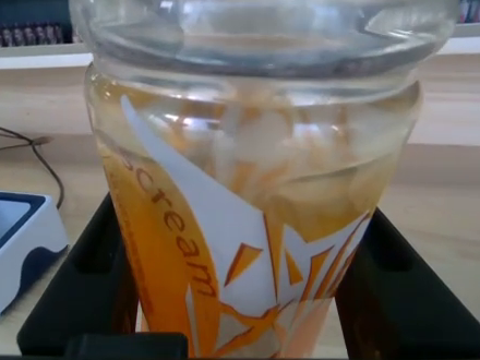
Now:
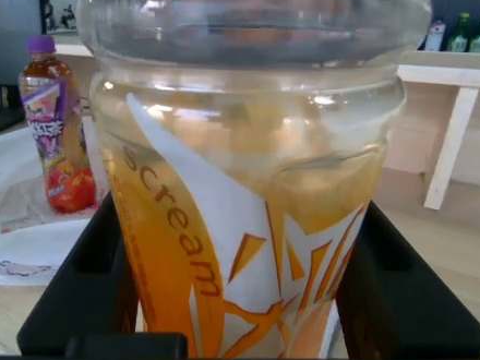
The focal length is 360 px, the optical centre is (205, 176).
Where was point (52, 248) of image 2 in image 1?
out of view
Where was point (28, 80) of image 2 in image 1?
out of view
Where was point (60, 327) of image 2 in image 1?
on the gripper
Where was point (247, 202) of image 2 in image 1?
moved
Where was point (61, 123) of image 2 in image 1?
out of view
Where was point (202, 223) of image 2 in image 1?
moved
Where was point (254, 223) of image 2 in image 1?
moved
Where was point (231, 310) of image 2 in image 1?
moved
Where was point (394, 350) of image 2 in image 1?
on the gripper
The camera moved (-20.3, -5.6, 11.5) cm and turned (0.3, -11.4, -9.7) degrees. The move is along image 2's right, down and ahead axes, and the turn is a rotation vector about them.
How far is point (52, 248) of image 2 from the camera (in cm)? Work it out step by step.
In image 1: out of view, so can't triangulate
Depth ≈ 34.6 cm
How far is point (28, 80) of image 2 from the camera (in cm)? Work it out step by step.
In image 1: out of view, so can't triangulate
Depth ≈ 39.6 cm
